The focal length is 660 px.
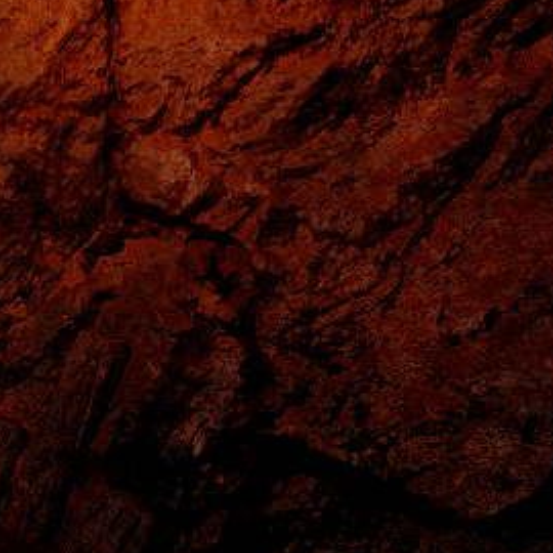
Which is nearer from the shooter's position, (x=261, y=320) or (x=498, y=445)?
(x=498, y=445)

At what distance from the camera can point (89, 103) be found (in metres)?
2.18

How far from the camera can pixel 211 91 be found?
2.04 metres

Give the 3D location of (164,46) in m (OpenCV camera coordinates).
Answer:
(-0.36, -0.71, 2.11)

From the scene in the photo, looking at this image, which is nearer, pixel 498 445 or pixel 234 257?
pixel 498 445

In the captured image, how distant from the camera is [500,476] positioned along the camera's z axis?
163 cm

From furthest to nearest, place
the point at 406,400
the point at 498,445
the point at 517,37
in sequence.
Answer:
1. the point at 517,37
2. the point at 406,400
3. the point at 498,445

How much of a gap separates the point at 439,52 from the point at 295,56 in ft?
1.37

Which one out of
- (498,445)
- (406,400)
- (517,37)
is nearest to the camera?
(498,445)

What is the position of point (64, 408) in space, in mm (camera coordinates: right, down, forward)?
(-598, 375, 1747)

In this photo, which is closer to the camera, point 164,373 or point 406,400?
point 406,400

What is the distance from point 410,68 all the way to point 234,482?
1.32 meters

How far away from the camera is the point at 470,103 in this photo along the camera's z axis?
6.70ft

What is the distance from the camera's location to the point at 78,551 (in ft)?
5.41

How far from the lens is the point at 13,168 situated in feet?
7.45

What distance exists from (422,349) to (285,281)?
0.43 meters

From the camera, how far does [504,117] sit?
79.8 inches

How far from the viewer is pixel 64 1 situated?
7.45ft

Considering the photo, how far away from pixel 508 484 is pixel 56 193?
5.36 feet

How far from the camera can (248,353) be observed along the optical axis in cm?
193

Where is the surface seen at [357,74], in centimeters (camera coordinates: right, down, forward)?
(22, -58, 205)

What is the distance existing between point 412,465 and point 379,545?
0.23 m

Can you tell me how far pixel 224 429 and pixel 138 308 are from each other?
0.49m
